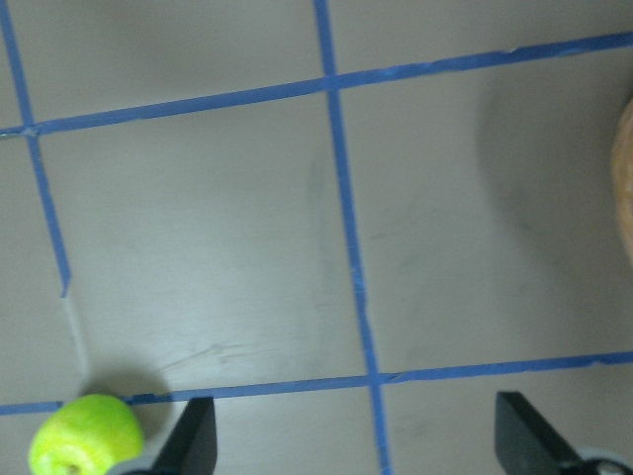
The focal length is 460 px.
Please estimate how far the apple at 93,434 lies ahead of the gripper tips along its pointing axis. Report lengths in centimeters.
Approx. 18.1 centimeters
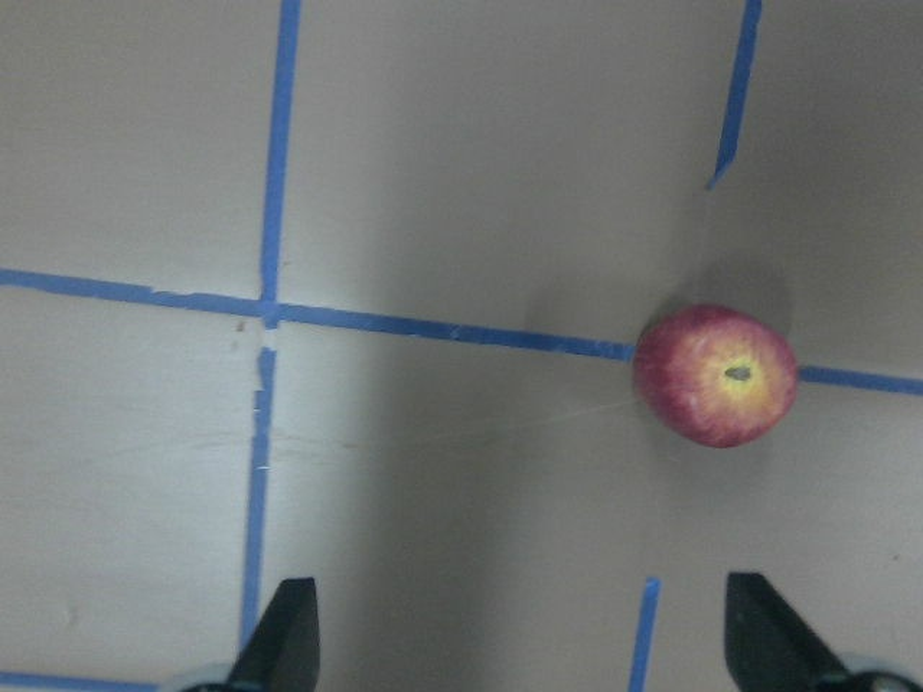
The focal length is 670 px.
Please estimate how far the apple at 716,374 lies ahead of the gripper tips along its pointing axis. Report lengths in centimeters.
Approx. 17.4 centimeters
